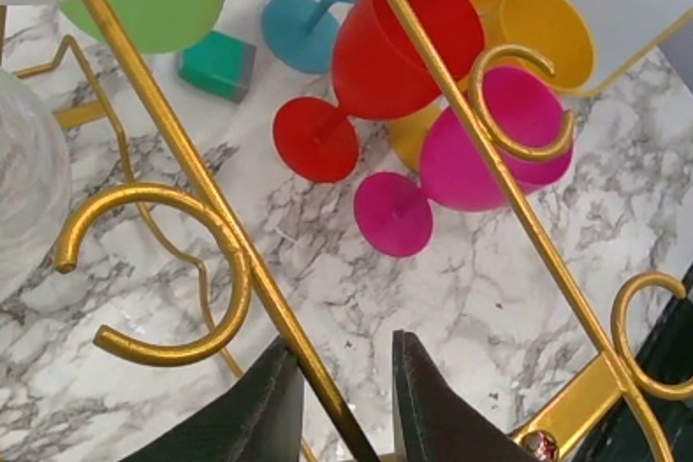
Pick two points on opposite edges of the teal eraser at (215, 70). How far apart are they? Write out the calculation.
True size ~ 4.5 cm
Edge pixels: (208, 92), (227, 36)
Apparent size = sqrt((227 - 208)**2 + (92 - 36)**2) = 59 px
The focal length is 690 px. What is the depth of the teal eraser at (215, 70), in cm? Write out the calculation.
Distance = focal length * true size / apparent size = 690 * 4.5 / 59 = 52.6 cm
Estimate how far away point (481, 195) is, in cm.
44.5
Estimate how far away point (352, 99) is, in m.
0.455
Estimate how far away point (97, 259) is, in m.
0.446
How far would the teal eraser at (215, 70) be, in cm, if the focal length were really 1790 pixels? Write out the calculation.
Distance = focal length * true size / apparent size = 1790 * 4.5 / 59 = 136.5 cm
